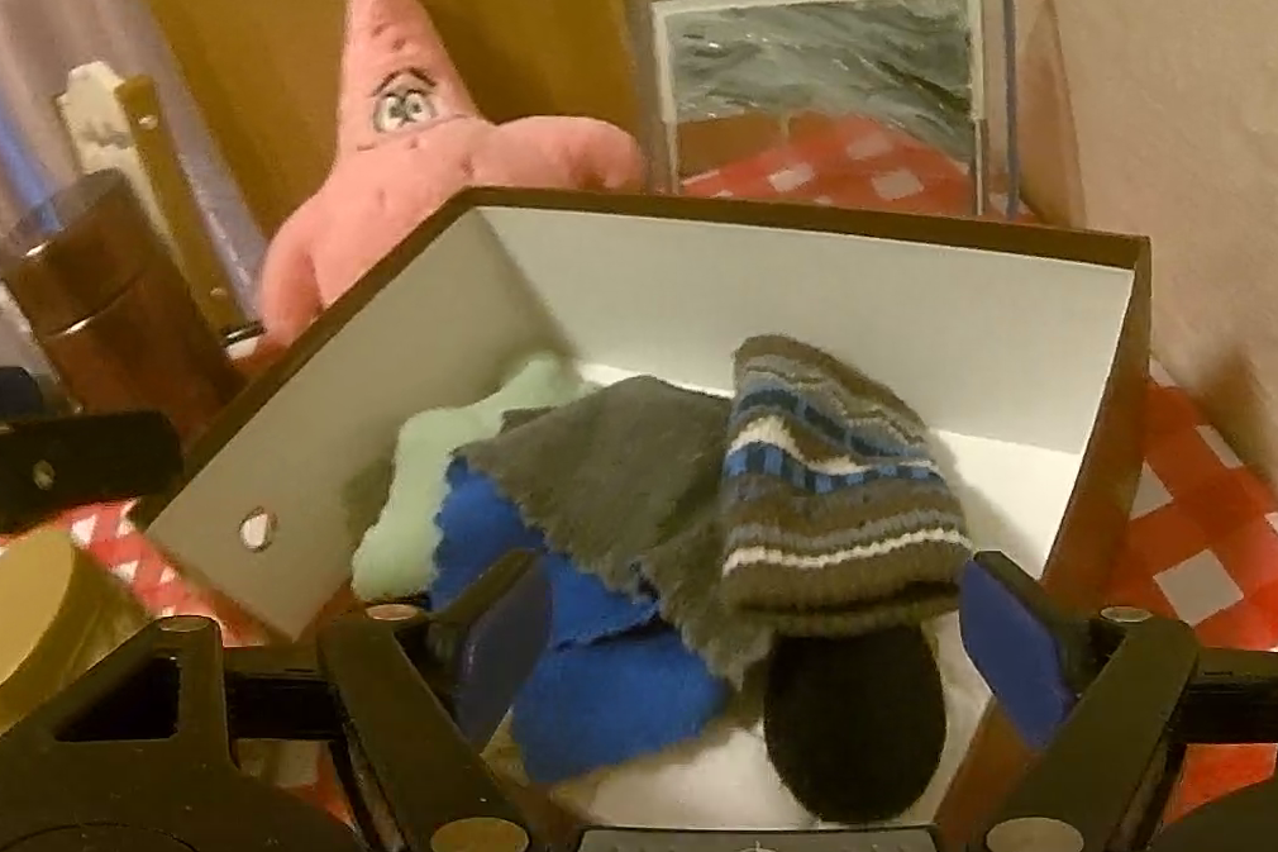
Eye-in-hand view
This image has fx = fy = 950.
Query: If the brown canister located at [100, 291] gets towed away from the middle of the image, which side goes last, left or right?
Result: right
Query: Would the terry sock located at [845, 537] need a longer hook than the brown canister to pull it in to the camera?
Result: no
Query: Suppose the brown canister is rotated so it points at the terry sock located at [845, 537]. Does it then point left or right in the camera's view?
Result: right
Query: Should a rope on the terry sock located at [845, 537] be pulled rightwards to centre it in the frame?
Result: no
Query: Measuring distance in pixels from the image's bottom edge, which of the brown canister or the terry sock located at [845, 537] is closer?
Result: the terry sock
